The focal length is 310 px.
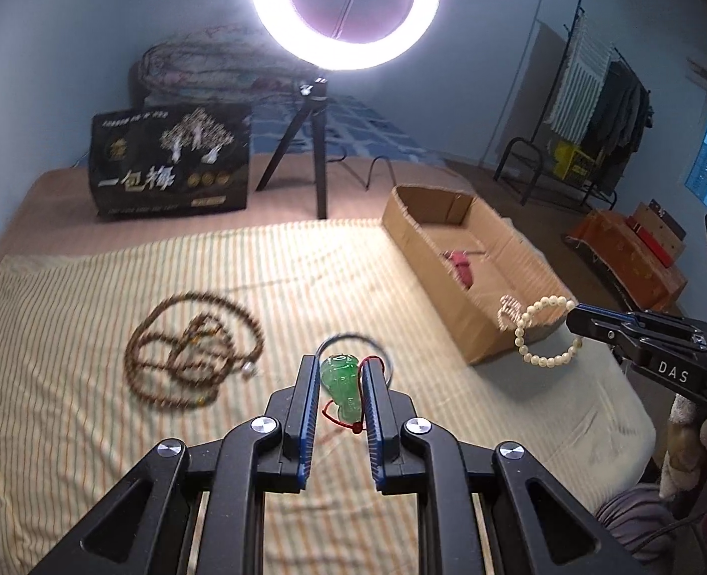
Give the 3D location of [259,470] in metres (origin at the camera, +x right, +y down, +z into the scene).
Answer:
(-0.022, 0.043, 0.061)

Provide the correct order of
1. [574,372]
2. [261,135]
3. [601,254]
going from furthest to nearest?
[601,254] → [261,135] → [574,372]

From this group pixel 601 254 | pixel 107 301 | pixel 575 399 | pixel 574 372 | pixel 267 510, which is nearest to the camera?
pixel 267 510

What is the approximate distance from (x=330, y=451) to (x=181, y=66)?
3.900 ft

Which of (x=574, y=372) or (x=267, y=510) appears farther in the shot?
(x=574, y=372)

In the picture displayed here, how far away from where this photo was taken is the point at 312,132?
1.268 ft

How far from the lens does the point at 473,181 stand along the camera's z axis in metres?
1.771

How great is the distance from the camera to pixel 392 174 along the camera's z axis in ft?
2.037

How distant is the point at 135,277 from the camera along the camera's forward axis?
0.902ft

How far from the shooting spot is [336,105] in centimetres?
115.3

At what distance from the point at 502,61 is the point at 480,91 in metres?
0.303

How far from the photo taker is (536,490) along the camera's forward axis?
0.049 metres

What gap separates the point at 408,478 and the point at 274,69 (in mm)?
1218

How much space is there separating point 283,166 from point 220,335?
1.290 ft

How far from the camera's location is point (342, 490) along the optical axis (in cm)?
19.1

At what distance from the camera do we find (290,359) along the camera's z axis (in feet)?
0.853

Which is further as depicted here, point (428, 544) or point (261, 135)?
point (261, 135)

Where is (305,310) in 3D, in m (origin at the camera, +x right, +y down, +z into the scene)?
(-0.047, 0.023, 0.304)

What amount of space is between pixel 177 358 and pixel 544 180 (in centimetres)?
276.8

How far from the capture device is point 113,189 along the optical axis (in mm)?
303

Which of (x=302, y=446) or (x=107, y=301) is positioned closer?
(x=302, y=446)

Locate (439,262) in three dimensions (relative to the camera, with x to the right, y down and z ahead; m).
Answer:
(0.091, -0.026, 0.319)

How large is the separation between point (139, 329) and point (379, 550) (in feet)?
0.895
